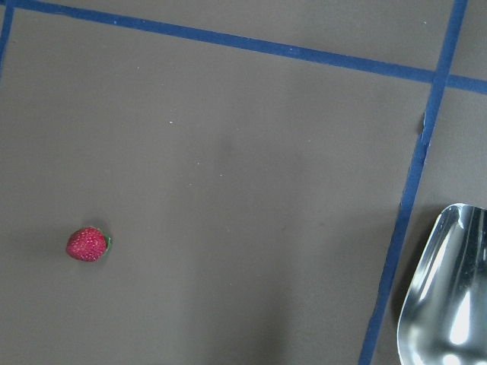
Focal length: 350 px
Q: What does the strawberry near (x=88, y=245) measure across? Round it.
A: approx. 3 centimeters
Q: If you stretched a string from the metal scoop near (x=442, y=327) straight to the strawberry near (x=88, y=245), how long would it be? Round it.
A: approx. 30 centimeters
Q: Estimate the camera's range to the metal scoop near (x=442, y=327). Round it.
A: approx. 27 centimeters
